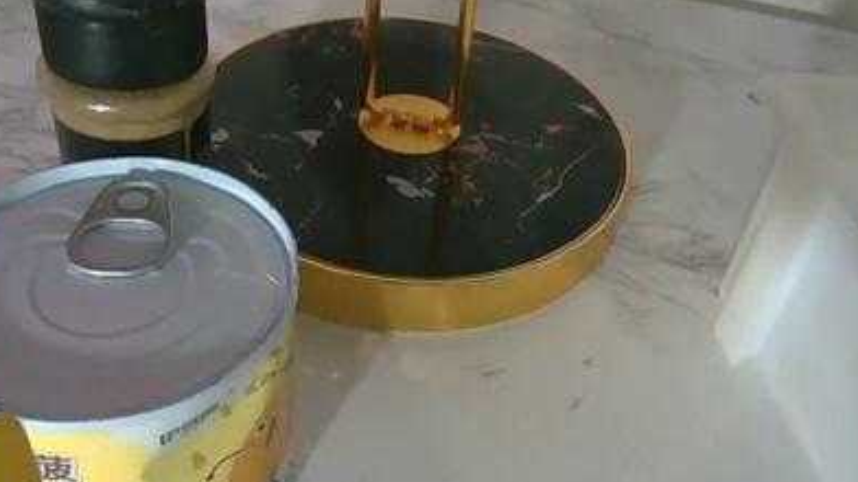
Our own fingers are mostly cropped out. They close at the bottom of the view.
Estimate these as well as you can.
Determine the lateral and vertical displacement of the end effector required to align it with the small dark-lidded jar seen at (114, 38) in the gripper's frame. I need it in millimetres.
Left: 76 mm; up: 12 mm

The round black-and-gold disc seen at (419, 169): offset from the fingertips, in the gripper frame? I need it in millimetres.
Left: 16 mm; down: 56 mm; forward: 177 mm

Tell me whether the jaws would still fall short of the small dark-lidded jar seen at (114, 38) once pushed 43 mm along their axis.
Yes

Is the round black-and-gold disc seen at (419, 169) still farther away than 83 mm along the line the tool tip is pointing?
Yes

